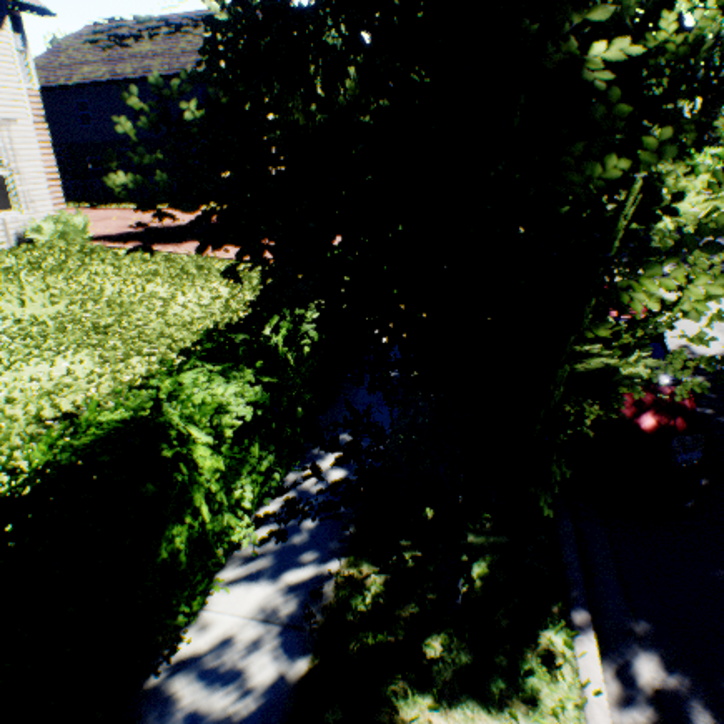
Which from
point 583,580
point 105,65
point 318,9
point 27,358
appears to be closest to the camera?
point 318,9

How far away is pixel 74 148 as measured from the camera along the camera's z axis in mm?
34932

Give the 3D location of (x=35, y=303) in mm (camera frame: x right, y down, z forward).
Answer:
(-7077, -1280, 11329)

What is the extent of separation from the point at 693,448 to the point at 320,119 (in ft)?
15.6

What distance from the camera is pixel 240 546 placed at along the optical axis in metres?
5.20

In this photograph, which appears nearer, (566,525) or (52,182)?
(566,525)

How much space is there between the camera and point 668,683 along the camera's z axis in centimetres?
399

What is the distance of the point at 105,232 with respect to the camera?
20064 mm

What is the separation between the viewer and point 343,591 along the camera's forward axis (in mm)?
4653

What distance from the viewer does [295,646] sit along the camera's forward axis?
13.9 ft

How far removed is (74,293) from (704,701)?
1295 centimetres

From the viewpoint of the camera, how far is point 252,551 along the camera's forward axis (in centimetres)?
508

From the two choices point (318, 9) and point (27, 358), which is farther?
point (27, 358)

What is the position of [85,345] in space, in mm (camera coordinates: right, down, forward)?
(-4997, -317, 9488)

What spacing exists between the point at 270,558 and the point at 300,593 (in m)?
0.55

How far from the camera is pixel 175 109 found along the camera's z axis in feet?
106

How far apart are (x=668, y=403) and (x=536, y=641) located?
118 inches

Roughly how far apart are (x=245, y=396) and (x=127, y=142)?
35.3 meters

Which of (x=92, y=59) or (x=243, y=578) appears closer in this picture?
(x=243, y=578)

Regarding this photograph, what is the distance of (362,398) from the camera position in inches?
325

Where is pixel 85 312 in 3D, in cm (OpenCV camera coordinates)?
(-591, -108, 1120)

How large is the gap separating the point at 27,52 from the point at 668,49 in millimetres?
19786

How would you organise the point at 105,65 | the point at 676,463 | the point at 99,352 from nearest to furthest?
the point at 676,463
the point at 99,352
the point at 105,65
